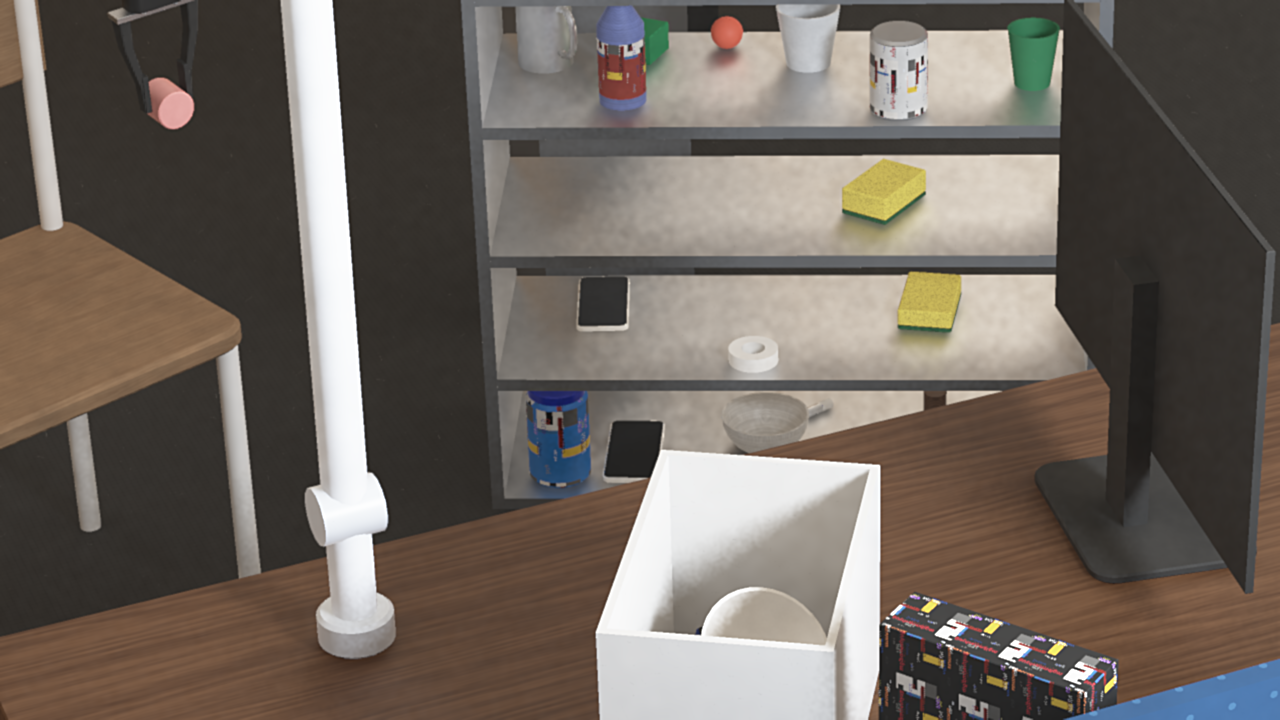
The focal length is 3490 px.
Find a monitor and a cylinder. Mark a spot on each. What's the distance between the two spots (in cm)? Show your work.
Monitor: pixel (1156, 333), depth ≈ 332.7 cm
Cylinder: pixel (169, 104), depth ≈ 348.2 cm
Gap across the image ≈ 99.0 cm
Depth gap = 348.2 - 332.7 = 15.5 cm
Distance = √(gap across the image² + depth gap²) = √(99.0² + 15.5²) = 100.2 cm
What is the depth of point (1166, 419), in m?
3.331
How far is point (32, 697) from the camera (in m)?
3.245
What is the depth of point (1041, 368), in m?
4.635
